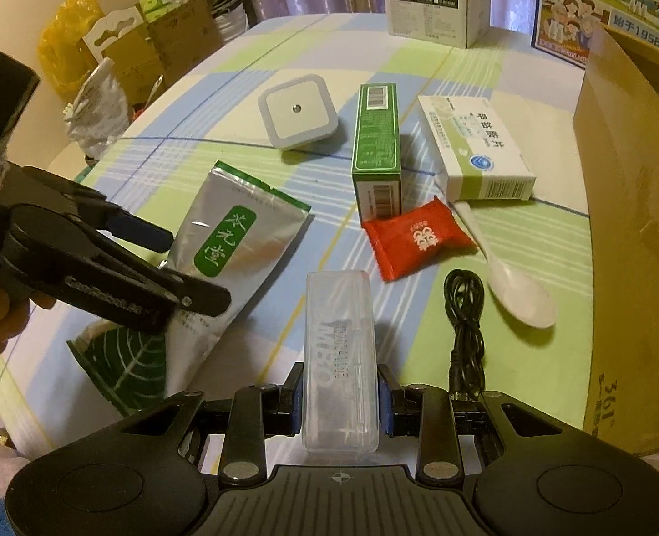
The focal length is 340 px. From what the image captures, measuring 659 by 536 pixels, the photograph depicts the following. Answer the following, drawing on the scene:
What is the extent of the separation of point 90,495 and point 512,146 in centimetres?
30.4

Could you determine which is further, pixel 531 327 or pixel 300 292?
pixel 300 292

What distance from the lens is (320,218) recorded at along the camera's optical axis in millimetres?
261

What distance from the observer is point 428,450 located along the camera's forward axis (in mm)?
62

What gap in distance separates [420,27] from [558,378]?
498 millimetres

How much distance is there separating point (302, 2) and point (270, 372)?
5.327 ft

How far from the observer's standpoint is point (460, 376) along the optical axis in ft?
0.524

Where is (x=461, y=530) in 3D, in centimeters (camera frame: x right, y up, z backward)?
(2.0, -4.0, -3.8)

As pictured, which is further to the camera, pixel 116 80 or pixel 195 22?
pixel 195 22

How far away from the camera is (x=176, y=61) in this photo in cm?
97.5

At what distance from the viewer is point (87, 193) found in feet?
0.603

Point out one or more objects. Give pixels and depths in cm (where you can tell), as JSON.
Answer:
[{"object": "clear plastic case", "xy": [342, 358]}, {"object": "white medicine box", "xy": [478, 153], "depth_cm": 23.3}, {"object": "checked cloth", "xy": [231, 79], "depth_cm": 44.8}, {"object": "blue printed carton", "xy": [609, 15]}, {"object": "green carton", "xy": [377, 148], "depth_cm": 21.1}, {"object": "cardboard box container", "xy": [641, 248]}]

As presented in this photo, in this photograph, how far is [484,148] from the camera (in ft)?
0.773

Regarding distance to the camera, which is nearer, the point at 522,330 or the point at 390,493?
the point at 390,493

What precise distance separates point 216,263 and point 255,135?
0.197 m

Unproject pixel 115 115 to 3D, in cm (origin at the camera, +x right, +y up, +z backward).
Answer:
(-73.8, 53.6, -92.6)

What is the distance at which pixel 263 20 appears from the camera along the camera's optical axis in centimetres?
132.2

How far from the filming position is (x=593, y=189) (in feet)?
0.683
